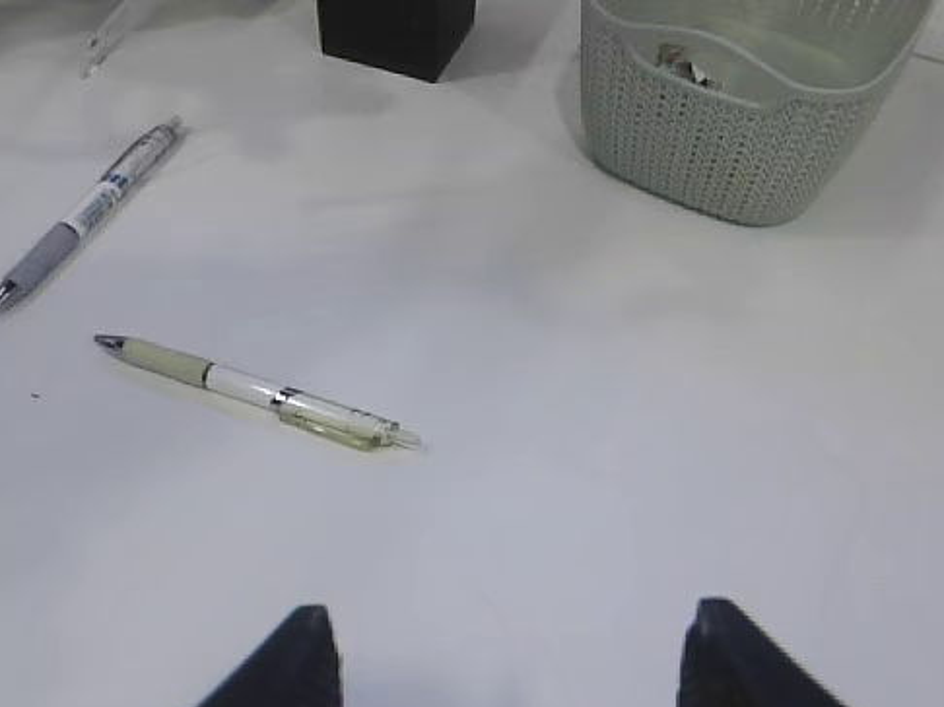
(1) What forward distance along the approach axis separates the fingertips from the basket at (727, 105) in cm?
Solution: 35
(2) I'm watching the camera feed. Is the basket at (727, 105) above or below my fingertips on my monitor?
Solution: above
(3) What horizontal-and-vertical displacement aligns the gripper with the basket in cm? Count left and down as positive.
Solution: [-11, -3]
